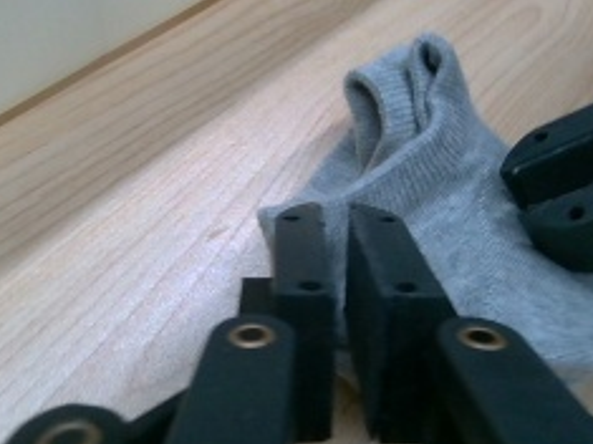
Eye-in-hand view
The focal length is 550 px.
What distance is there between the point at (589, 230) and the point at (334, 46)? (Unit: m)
A straight line from the point at (589, 230) to the point at (334, 46) would be 0.108 metres long.
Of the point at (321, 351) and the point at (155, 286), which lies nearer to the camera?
From the camera's viewpoint, the closer of the point at (321, 351) and the point at (155, 286) is the point at (321, 351).
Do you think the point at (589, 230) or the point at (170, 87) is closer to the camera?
Between the point at (589, 230) and the point at (170, 87), the one that comes first in depth is the point at (589, 230).
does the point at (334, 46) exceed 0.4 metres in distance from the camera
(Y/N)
N
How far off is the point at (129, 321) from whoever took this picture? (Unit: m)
The point at (129, 321) is at a depth of 0.121 metres.
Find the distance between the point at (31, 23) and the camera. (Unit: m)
In camera coordinates, the point at (31, 23) has a depth of 0.138 metres.
